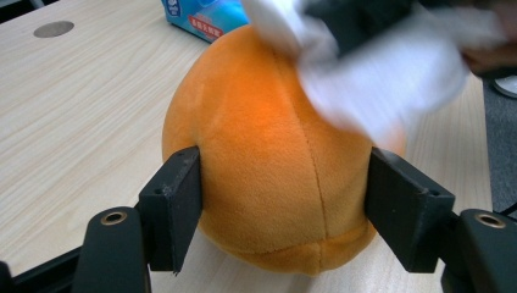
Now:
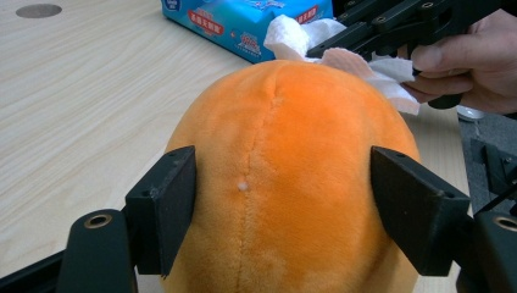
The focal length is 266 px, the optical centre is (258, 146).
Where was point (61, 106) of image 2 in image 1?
[68, 126]
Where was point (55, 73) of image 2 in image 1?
[65, 93]
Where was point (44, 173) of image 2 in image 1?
[50, 196]
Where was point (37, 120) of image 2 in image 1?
[46, 142]
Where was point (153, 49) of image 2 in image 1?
[156, 59]
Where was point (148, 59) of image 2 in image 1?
[150, 70]
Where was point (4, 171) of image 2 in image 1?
[16, 195]
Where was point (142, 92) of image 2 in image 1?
[143, 106]
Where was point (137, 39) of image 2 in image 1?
[141, 50]
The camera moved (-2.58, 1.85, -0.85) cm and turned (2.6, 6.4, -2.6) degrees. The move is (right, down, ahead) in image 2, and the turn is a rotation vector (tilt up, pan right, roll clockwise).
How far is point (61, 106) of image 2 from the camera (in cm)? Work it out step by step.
In image 1: (68, 126)
Lens distortion: small
Corrected for the turn = (68, 126) rotated by (-2.6, -6.4, 2.6) degrees = (21, 127)
Shift in x = 21 - 61 = -40 px
Pixels from centre = 21 - 258 = -237 px
Depth = (focal length * move right - pixels from centre * move ahead) / shift = (266 * (-2.58) - (-237) * (-0.85)) / (-40) = (-686.28 - 201.45) / (-40) = -887.73 / (-40) = 22.2 cm
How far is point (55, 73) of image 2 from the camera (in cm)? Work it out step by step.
In image 1: (65, 93)
Lens distortion: small
Corrected for the turn = (65, 93) rotated by (-2.6, -6.4, 2.6) degrees = (20, 91)
Shift in x = 20 - 55 = -35 px
Pixels from centre = 20 - 258 = -238 px
Depth = (focal length * move right - pixels from centre * move ahead) / shift = (266 * (-2.58) - (-238) * (-0.85)) / (-35) = (-686.28 - 202.3) / (-35) = -888.58 / (-35) = 25.4 cm
